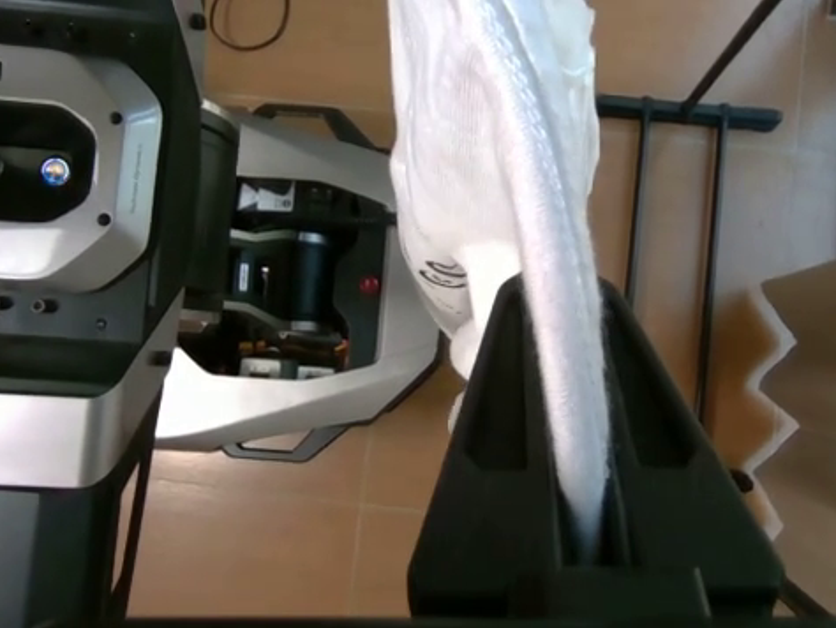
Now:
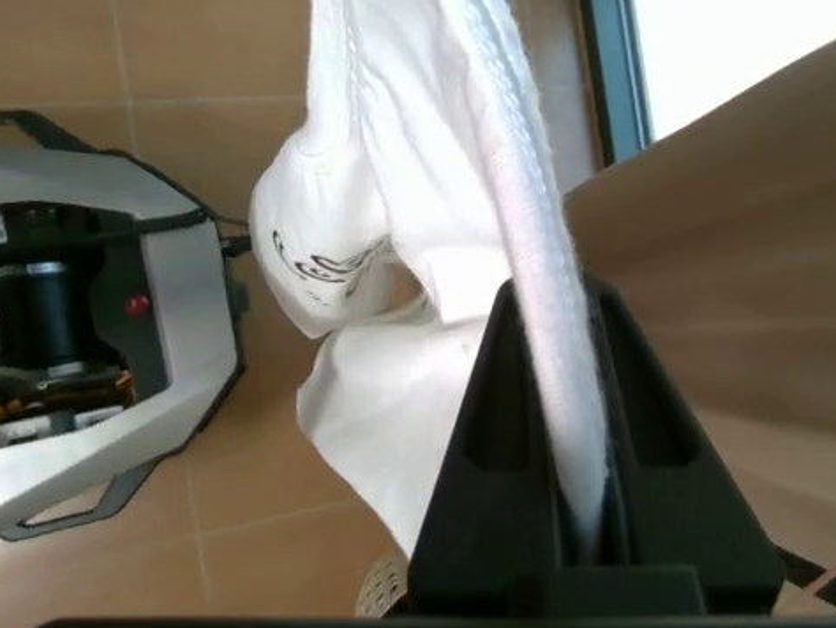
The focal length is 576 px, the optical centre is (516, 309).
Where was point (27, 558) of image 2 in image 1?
[238, 475]
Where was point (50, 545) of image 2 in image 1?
[255, 471]
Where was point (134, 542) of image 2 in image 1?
[311, 491]
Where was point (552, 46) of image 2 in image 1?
[822, 112]
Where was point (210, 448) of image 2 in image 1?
[392, 429]
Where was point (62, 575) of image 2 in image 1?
[253, 498]
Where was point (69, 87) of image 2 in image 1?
[369, 95]
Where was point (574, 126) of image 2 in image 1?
[827, 199]
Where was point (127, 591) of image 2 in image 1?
[295, 532]
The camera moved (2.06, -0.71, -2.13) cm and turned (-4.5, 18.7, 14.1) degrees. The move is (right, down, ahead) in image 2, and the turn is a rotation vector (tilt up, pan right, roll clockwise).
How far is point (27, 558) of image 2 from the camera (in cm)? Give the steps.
Same point in image 1: (238, 475)
Lens distortion: too large to triangulate
Depth by eye ≈ 98.2 cm
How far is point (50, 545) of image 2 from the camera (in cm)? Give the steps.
Same point in image 1: (255, 471)
Lens distortion: too large to triangulate
Depth by eye ≈ 99.6 cm
